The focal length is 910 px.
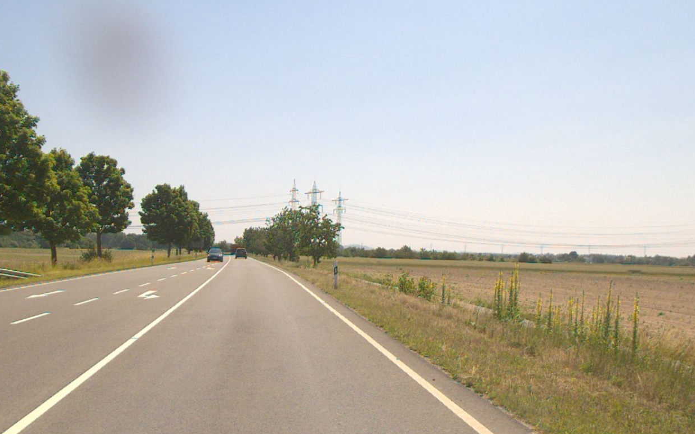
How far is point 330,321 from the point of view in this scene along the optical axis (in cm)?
1876

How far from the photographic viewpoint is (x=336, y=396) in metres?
9.41

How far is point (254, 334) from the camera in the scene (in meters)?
15.8

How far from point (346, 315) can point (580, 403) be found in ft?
37.8

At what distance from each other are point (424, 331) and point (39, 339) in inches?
259

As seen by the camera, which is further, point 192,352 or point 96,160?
point 96,160

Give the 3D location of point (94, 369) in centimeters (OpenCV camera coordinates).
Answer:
(-314, 181, 1107)

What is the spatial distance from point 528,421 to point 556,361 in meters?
4.68

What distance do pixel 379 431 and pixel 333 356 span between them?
5.26 meters

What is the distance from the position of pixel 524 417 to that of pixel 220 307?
15.5 meters

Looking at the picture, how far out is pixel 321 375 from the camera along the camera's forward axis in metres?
10.9

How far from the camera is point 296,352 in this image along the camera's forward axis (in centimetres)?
1314

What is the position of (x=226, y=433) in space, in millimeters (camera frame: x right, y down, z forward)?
(-1000, 1705, 7423)

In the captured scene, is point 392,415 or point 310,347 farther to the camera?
point 310,347

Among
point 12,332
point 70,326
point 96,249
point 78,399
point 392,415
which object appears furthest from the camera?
point 96,249

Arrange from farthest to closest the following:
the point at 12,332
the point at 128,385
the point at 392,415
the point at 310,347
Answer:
1. the point at 12,332
2. the point at 310,347
3. the point at 128,385
4. the point at 392,415

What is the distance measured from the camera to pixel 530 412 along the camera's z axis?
8487mm

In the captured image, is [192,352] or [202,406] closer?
[202,406]

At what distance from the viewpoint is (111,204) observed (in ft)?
228

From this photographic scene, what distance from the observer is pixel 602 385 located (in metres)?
10.3

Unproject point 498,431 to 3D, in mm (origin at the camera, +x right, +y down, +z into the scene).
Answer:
(1260, 1714, 7693)

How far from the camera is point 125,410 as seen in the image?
8.42m

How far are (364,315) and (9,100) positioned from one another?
88.3 feet
